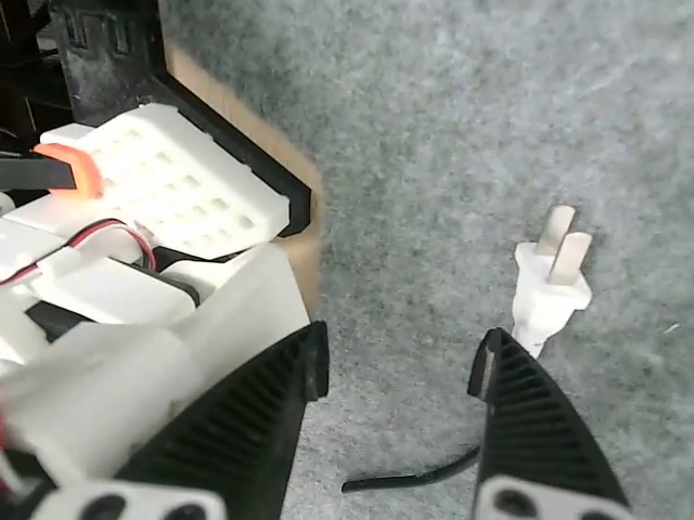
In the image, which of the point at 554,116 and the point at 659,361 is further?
the point at 659,361

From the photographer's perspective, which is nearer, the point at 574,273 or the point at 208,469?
the point at 208,469

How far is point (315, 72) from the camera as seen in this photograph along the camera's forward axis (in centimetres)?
13.7

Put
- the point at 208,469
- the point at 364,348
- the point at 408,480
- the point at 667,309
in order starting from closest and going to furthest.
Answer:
the point at 208,469 → the point at 667,309 → the point at 364,348 → the point at 408,480

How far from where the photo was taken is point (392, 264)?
0.526 feet

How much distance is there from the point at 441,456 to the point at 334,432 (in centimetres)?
4.8

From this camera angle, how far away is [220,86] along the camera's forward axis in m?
0.151

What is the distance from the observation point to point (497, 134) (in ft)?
0.419

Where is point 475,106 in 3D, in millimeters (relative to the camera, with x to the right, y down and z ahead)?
(31, -40, 126)

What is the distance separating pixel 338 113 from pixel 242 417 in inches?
3.45

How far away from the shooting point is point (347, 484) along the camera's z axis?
9.16 inches

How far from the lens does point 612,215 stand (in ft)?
0.418

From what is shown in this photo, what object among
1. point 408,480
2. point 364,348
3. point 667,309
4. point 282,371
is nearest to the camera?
point 282,371

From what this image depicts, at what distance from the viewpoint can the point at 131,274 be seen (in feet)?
0.503

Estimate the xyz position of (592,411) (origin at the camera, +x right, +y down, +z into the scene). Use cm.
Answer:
(7.7, 4.9, 16.1)

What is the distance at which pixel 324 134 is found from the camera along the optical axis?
0.479 feet

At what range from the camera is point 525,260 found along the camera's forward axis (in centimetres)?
14.2

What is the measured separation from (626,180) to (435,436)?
12.1 centimetres

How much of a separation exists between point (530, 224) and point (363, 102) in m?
0.058

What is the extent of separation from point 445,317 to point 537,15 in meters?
0.092

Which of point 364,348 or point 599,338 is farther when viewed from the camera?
point 364,348

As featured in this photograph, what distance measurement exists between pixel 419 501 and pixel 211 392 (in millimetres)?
154

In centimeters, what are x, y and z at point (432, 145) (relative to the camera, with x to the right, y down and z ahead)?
(2.1, -3.2, 13.6)
